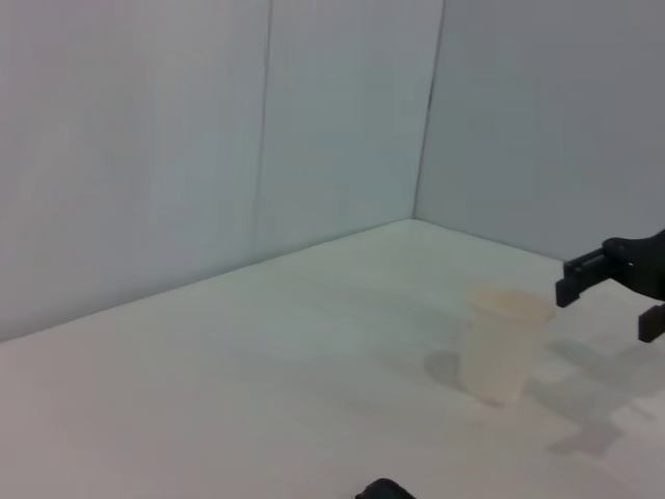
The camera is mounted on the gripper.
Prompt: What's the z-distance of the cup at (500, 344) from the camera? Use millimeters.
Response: 493

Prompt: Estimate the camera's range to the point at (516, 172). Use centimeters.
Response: 92.1

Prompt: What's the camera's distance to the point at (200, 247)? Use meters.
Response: 0.657

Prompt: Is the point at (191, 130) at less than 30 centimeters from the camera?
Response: no

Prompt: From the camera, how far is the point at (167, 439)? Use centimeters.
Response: 41.0

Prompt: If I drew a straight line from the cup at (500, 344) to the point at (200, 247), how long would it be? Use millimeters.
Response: 321

